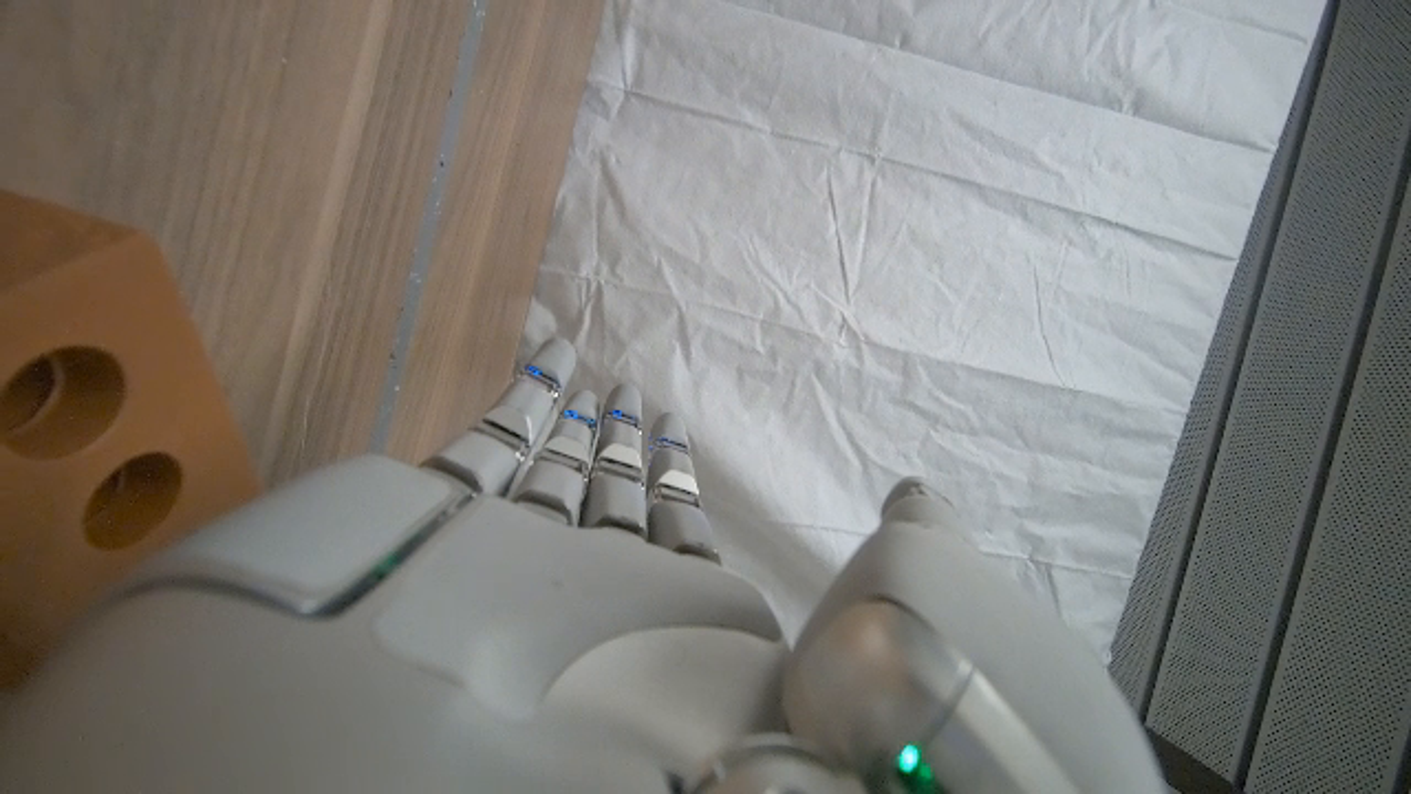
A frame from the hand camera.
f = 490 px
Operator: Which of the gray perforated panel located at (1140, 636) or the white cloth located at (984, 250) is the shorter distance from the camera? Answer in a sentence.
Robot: Comparing the gray perforated panel located at (1140, 636) and the white cloth located at (984, 250), the smaller distance from the camera belongs to the white cloth.
